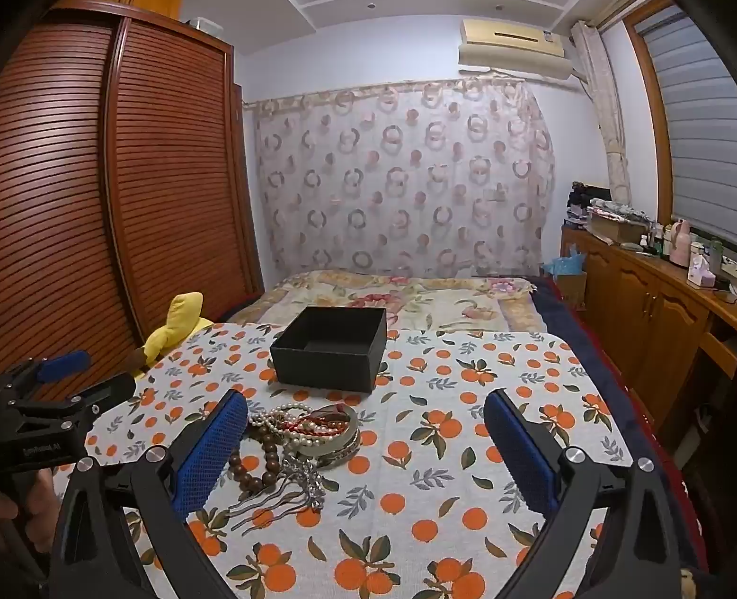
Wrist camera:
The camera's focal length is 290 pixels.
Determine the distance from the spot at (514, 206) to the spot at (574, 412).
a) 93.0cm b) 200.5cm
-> b
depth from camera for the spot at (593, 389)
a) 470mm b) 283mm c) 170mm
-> b
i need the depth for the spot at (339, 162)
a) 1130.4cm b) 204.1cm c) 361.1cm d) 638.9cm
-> b
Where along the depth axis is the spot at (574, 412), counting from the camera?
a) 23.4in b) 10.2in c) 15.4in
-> b
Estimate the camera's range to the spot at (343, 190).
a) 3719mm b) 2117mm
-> b
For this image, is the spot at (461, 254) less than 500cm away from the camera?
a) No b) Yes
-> b
